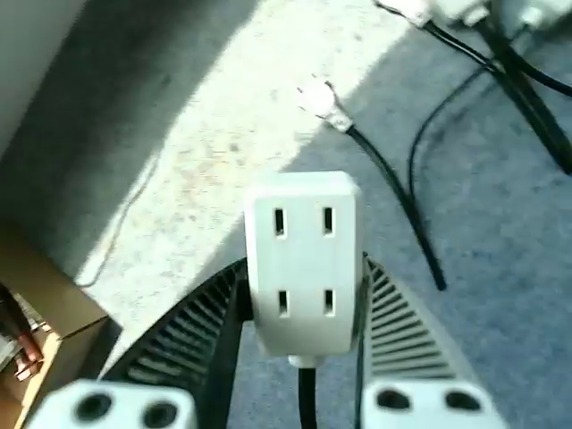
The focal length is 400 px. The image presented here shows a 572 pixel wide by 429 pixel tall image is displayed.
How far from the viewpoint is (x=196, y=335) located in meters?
0.096

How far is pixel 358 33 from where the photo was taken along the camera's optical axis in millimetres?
260

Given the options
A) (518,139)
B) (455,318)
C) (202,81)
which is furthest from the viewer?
(202,81)

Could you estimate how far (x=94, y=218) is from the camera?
0.347 metres

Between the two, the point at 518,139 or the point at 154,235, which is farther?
the point at 154,235

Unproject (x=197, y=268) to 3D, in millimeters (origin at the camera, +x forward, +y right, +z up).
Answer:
(317, -69, -42)

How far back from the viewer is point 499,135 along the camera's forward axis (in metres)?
0.237

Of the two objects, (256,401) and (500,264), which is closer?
(500,264)

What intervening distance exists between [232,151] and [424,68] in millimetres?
139

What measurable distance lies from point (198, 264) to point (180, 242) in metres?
0.023

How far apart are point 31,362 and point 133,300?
12.8 cm

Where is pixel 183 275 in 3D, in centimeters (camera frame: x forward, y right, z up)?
(32.2, -8.1, -4.8)

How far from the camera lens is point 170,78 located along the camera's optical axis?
1.018 feet

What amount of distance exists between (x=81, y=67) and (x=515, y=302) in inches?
14.52

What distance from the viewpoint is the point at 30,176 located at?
36.8cm

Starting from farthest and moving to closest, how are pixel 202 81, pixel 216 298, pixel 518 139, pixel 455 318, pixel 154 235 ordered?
pixel 154 235 → pixel 202 81 → pixel 455 318 → pixel 518 139 → pixel 216 298

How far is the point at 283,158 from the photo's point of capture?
283mm

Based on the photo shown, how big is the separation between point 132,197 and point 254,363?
0.165m

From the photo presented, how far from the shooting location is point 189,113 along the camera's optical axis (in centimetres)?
30.6

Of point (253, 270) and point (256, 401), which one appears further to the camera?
point (256, 401)

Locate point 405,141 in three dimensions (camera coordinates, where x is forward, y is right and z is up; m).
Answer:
(0.255, 0.076, 0.046)

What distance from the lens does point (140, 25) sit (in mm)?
317

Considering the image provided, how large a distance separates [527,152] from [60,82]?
361 mm
